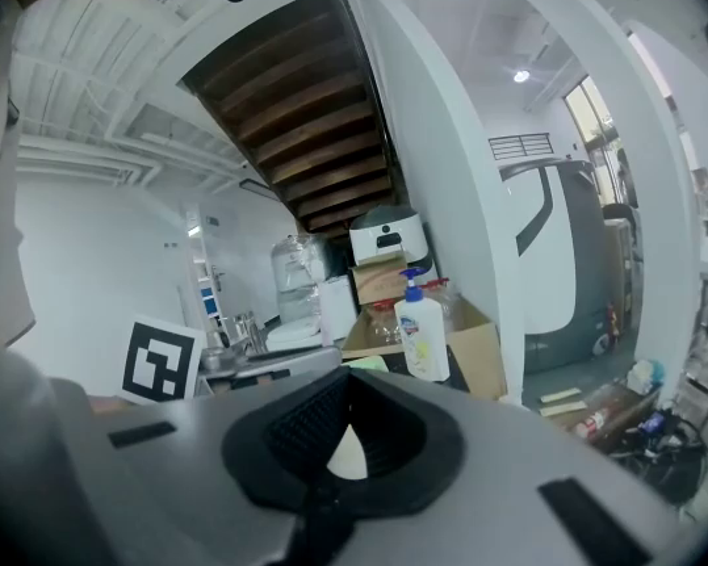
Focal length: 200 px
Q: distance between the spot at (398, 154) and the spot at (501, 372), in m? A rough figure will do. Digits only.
2.3

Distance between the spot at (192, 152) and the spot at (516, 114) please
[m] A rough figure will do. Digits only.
7.3

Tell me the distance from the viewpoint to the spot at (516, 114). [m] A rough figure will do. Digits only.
3.4

